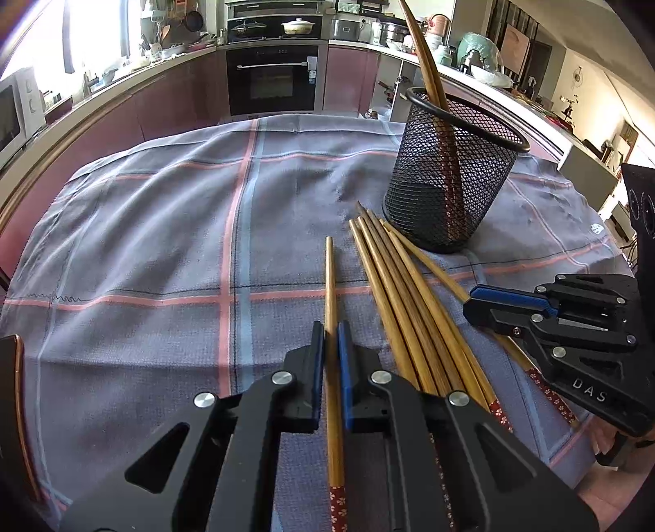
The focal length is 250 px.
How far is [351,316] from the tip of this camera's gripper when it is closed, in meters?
0.015

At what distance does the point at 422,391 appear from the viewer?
0.111 metres

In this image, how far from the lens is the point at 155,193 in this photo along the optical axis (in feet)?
0.595

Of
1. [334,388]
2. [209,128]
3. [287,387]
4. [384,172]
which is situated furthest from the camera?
[209,128]

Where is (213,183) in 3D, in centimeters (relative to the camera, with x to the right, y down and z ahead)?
(-10.1, -7.0, 19.4)

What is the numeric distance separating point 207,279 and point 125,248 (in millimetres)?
84

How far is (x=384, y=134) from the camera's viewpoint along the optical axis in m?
0.286

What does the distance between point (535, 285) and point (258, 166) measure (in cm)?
27.1

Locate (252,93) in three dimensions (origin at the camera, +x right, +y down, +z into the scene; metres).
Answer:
(-0.658, -1.473, 1.725)

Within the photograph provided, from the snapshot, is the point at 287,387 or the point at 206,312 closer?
the point at 287,387

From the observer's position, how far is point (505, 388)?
113mm

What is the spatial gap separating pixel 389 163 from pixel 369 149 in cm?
3.3

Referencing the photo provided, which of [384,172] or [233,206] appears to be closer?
[233,206]

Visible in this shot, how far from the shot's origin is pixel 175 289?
0.434 feet

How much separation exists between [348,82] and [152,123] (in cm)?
170.5

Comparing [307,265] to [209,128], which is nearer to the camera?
[307,265]

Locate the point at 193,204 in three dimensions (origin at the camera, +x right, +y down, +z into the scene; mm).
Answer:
(-108, -48, 176)

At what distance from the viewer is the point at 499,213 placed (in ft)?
0.710

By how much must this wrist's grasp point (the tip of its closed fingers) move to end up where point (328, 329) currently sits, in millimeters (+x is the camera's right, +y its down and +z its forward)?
(0, -1, -3)

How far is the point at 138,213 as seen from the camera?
0.166 metres

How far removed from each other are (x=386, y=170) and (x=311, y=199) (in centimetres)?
8.6

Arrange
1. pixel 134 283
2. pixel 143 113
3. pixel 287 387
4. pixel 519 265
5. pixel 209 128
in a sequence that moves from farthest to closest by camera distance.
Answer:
1. pixel 143 113
2. pixel 209 128
3. pixel 519 265
4. pixel 134 283
5. pixel 287 387

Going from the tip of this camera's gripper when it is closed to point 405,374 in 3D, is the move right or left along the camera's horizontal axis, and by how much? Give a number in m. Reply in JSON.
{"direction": "right", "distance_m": 0.039}

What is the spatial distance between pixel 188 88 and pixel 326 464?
166.9 centimetres

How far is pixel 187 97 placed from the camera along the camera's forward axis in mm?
1028

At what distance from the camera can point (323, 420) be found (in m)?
0.103

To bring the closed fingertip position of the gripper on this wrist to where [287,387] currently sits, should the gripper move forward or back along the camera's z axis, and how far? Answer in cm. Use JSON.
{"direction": "back", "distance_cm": 5.6}
